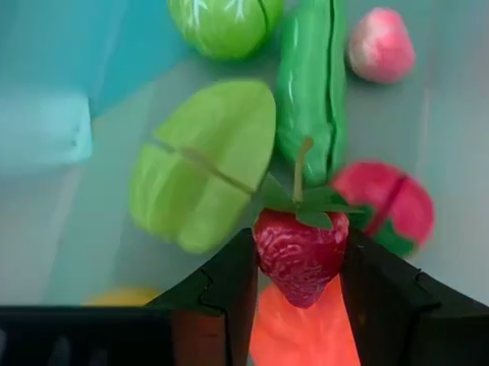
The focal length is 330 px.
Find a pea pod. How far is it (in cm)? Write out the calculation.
Pixel: (311, 84)
Endpoints: (277, 92), (344, 93)
Span in the image = sqrt((344 - 277)^2 + (93 - 92)^2) = 67 px
Actual span ≈ 2.9 cm
Depth = focal length * actual span / span in the image = 330 * 2.9 / 67 = 14.3 cm
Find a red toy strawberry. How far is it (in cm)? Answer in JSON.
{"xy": [302, 224], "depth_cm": 9.4}
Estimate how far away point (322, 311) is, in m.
0.13
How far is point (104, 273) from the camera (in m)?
0.15
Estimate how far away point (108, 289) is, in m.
0.15
